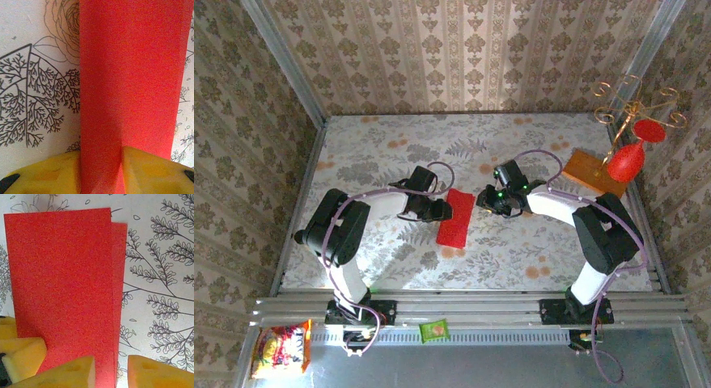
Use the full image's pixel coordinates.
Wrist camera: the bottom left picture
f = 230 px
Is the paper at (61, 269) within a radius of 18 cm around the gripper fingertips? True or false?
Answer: true
